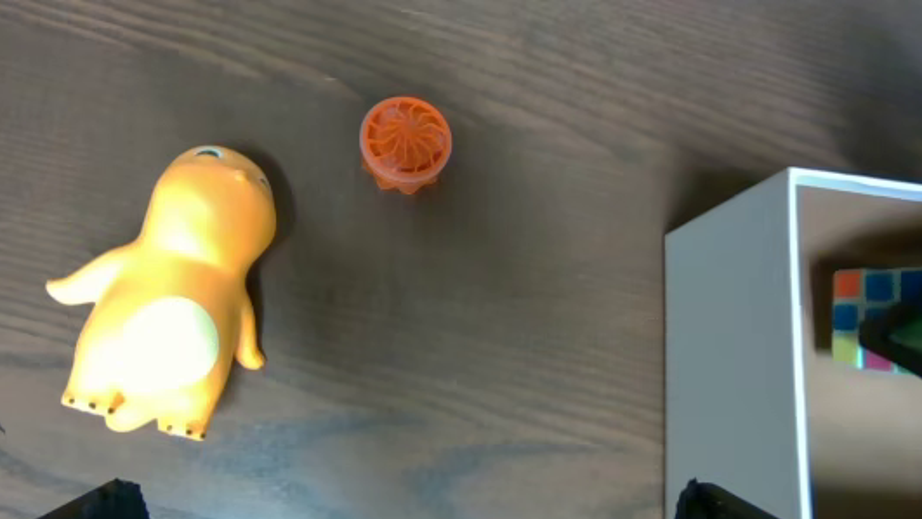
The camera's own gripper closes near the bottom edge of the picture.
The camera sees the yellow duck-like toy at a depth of 245 millimeters.
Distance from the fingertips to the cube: 339 millimeters.
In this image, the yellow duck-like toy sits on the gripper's left.
